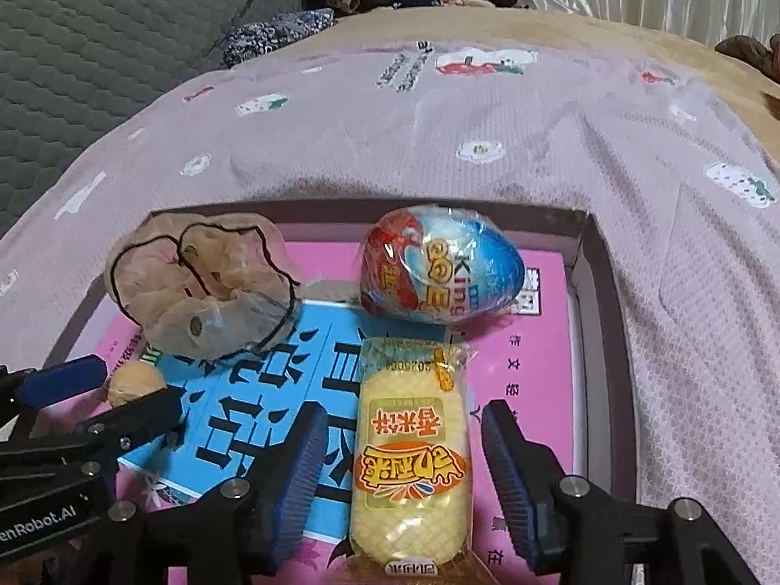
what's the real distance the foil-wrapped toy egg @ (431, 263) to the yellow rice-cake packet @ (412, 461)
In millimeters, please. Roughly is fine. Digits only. 77
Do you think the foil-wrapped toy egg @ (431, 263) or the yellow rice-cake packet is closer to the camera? yellow rice-cake packet
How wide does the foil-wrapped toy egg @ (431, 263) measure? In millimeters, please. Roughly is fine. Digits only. 50
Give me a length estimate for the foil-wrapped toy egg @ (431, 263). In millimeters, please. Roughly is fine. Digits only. 73
